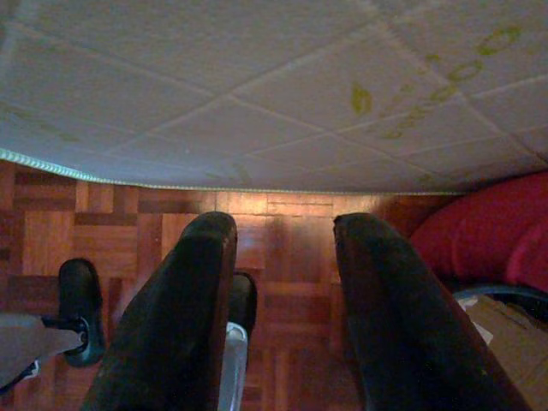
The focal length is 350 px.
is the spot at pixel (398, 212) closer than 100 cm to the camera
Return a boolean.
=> true
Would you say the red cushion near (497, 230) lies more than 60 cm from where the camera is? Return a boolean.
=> false
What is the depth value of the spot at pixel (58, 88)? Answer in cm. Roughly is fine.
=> 21 cm or so.
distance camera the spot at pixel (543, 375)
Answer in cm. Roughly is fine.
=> About 39 cm.
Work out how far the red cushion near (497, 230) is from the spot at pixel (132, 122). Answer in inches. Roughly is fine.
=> Best guess: 15 in.
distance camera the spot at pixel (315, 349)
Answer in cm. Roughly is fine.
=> The spot at pixel (315, 349) sits about 66 cm away.
